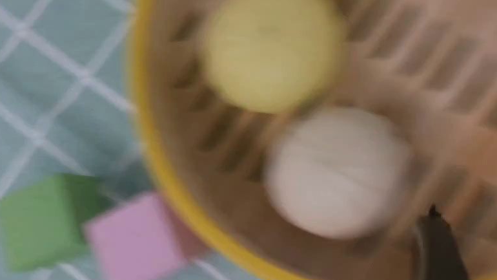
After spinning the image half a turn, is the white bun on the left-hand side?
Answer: yes
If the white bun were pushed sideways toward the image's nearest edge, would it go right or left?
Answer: right
